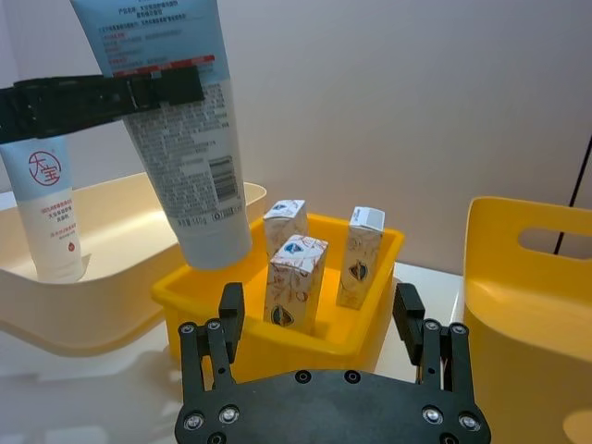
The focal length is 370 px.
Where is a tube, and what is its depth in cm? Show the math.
Position in the image: (186, 143)
Edge pixels: (133, 140), (231, 97)
Apparent size = sqrt((231 - 133)**2 + (140 - 97)**2) = 107 px
Physical size ~ 5.8 cm
Distance = focal length * physical size / apparent size = 370 * 5.8 / 107 = 20.1 cm
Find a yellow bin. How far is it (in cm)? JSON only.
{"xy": [529, 298], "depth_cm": 44.1}
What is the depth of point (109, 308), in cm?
31.9
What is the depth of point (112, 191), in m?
0.58
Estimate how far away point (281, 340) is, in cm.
24.8
